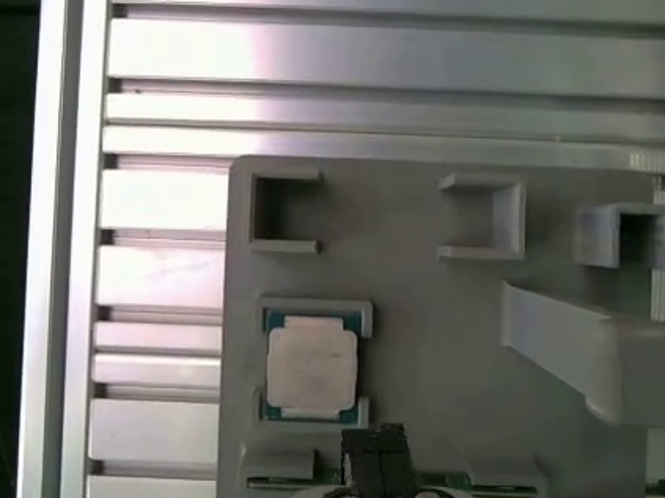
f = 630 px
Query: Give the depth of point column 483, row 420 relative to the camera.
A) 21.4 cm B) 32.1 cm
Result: B
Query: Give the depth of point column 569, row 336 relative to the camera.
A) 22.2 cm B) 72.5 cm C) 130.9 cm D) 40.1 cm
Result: A
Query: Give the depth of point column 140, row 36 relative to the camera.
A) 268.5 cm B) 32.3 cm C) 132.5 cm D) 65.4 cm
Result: B
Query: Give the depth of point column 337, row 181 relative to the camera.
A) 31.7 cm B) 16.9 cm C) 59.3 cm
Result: A
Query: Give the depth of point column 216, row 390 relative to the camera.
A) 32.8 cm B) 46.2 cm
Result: A
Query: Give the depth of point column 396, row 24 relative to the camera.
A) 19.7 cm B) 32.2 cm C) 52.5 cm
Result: B
